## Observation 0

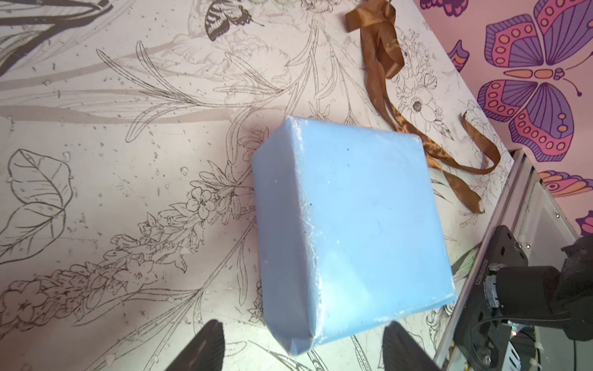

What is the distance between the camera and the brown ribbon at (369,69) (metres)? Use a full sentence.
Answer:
From where the picture was taken, the brown ribbon at (369,69) is about 0.331 meters away.
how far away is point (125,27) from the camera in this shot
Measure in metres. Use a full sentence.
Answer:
The estimated depth of point (125,27) from the camera is 0.217 meters.
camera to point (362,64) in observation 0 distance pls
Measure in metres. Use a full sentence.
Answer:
From the lens, point (362,64) in observation 0 is about 0.344 meters away.
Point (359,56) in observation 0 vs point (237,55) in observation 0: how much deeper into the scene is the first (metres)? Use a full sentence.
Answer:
Point (359,56) in observation 0 is more remote from the camera than point (237,55) in observation 0 by 0.088 meters.
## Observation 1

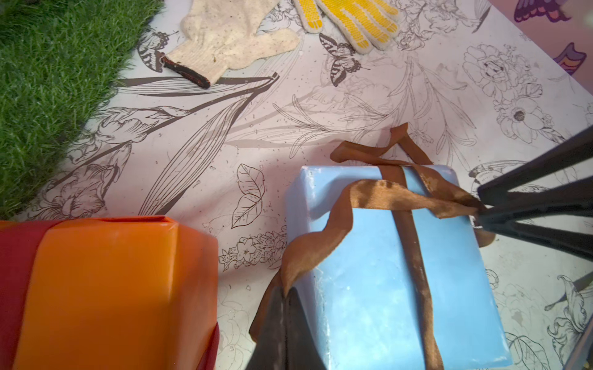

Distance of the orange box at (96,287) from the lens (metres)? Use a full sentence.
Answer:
From the viewpoint of this photo, the orange box at (96,287) is 0.088 meters away.
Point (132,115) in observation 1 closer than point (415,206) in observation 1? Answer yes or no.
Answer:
no
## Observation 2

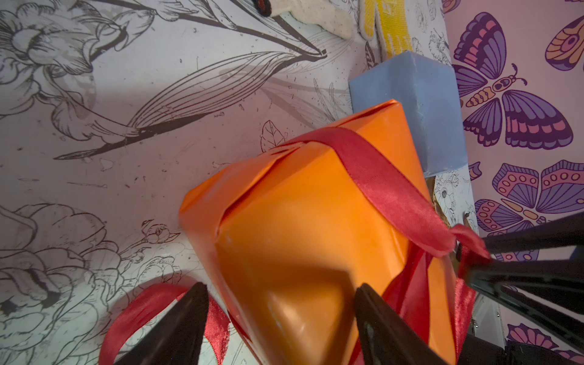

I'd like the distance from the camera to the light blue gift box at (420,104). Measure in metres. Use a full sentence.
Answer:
Looking through the camera, the light blue gift box at (420,104) is about 0.219 meters away.
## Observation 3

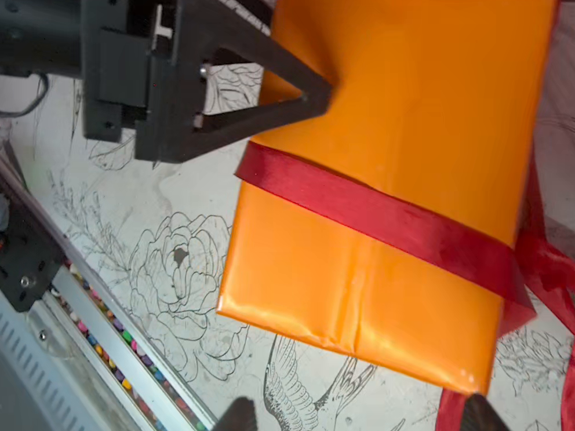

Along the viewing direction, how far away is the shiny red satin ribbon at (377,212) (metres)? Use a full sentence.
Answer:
The z-distance from the camera to the shiny red satin ribbon at (377,212) is 0.176 meters.
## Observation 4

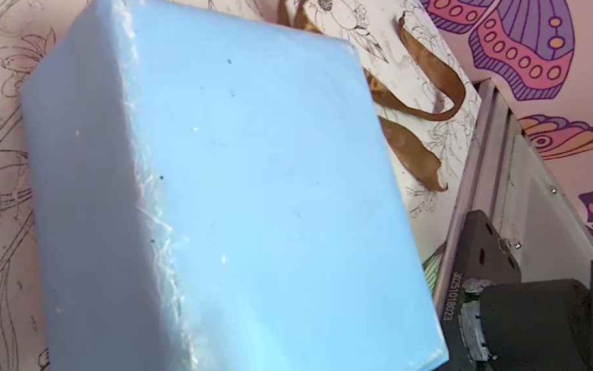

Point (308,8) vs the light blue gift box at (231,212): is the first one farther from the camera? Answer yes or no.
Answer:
yes
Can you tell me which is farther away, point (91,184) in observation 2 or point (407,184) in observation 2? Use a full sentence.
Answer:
Seen from the camera, of point (91,184) in observation 2 and point (407,184) in observation 2 the further one is point (91,184) in observation 2.
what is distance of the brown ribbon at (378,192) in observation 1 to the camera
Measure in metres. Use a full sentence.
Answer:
The z-distance from the camera to the brown ribbon at (378,192) in observation 1 is 0.144 meters.
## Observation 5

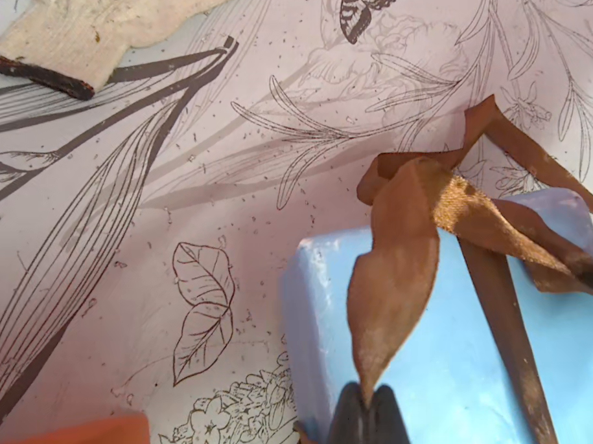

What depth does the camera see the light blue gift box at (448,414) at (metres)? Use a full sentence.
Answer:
The z-distance from the camera to the light blue gift box at (448,414) is 0.155 meters.
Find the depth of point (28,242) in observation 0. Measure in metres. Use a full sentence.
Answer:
Point (28,242) in observation 0 sits 0.155 meters from the camera.
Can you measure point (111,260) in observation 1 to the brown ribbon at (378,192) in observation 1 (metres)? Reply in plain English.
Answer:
Straight-line distance, point (111,260) in observation 1 to the brown ribbon at (378,192) in observation 1: 0.152 meters.
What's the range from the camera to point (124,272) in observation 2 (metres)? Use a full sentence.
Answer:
The camera is separated from point (124,272) in observation 2 by 0.136 meters.
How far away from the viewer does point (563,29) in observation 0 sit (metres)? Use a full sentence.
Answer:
Measured from the camera, point (563,29) in observation 0 is 0.376 meters away.
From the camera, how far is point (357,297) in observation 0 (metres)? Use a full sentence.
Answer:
The depth of point (357,297) in observation 0 is 0.149 meters.
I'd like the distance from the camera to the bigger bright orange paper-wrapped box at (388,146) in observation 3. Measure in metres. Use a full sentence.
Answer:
Judging by eye, the bigger bright orange paper-wrapped box at (388,146) in observation 3 is 0.178 meters from the camera.
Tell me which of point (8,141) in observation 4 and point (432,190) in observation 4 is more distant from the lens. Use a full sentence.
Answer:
Depth comparison of point (8,141) in observation 4 and point (432,190) in observation 4: the farther is point (432,190) in observation 4.
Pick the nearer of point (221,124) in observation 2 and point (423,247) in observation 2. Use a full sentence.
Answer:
Of point (221,124) in observation 2 and point (423,247) in observation 2, the one in front from the camera's view is point (423,247) in observation 2.
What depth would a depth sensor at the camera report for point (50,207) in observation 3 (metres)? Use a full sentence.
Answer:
From the lens, point (50,207) in observation 3 is about 0.443 meters away.
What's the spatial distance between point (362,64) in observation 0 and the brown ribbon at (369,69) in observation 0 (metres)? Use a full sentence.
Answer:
A string stretched from point (362,64) in observation 0 to the brown ribbon at (369,69) in observation 0 would measure 0.018 meters.
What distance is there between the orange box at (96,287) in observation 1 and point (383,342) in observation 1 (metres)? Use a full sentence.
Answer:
In the real scene, the orange box at (96,287) in observation 1 and point (383,342) in observation 1 are separated by 0.150 meters, point to point.
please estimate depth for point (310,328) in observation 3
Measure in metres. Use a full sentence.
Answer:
The z-distance from the camera to point (310,328) in observation 3 is 0.191 meters.
